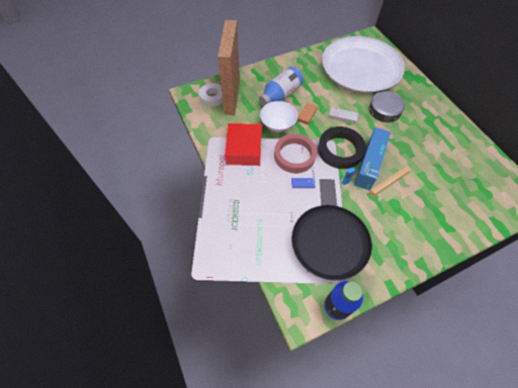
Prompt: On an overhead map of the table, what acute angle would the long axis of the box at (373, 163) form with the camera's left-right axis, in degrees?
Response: 67°.

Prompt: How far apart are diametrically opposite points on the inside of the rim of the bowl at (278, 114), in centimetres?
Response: 8.9 centimeters.

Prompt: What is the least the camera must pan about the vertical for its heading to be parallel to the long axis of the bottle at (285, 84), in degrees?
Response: 42°.

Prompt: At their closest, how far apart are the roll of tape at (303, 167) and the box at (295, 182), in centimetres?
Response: 1.6 centimeters.

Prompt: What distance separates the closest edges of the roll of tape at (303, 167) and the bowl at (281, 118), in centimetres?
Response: 1.3 centimeters.

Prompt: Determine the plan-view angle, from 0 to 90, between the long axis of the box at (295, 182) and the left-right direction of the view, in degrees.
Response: 0°.

